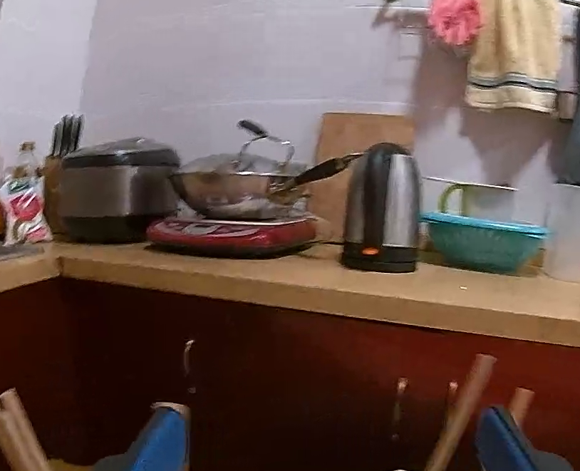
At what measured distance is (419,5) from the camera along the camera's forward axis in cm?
104.8

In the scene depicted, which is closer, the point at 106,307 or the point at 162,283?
the point at 162,283

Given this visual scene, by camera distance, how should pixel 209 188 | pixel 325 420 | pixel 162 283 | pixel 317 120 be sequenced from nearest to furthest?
pixel 325 420 < pixel 162 283 < pixel 209 188 < pixel 317 120

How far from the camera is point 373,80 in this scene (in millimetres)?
1137

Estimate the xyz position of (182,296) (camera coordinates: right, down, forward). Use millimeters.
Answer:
(-181, 99, 718)

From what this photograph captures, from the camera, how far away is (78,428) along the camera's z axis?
32.81 inches

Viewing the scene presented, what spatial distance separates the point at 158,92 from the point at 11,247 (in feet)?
2.373

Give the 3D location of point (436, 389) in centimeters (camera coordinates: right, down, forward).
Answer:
(21.1, 22.0, 58.2)

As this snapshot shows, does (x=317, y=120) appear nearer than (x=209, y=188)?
No

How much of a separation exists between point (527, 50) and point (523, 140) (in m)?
0.241

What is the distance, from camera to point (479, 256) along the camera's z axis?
2.746 ft

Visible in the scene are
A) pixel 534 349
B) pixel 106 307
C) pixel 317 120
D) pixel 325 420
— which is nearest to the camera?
pixel 534 349

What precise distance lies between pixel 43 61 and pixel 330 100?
100.5 centimetres

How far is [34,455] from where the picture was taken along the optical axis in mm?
127

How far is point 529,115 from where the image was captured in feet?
3.288

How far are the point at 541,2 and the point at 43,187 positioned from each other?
138.8 cm

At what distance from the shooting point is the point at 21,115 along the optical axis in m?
1.227

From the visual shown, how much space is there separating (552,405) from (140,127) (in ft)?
4.522

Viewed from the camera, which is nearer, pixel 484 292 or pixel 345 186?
pixel 484 292

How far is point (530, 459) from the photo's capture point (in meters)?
0.074

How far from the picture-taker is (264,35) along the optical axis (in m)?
1.229

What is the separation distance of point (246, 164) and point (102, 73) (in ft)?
3.147

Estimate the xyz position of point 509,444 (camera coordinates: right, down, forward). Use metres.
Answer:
(0.050, 0.047, 0.083)
